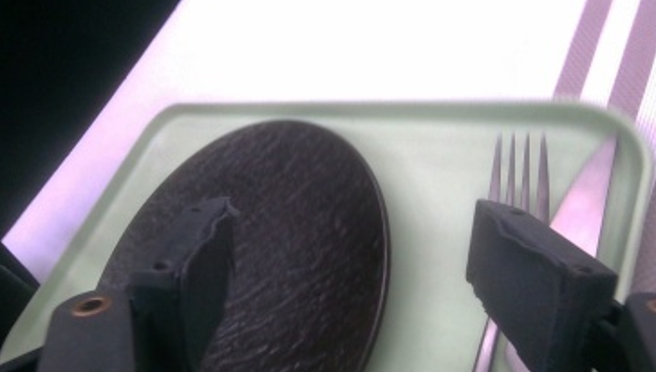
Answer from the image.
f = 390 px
nearer item, the point at <539, 354> vs the fork seen at <544, 186>:
The point at <539, 354>.
the point at <638, 163> depth estimate:
14.3 cm.
est. distance the point at <234, 112> to the fork seen at <544, 186>:
23.3 cm.
spatial distance the point at <638, 163> to the point at <631, 109>:
3.9 cm.
depth reading for the point at <497, 331>:
14.5 cm.
greater camera distance (the point at <631, 109>, the point at <234, 112>):
The point at <234, 112>.
camera range to the point at <273, 6>:
39.1 cm.
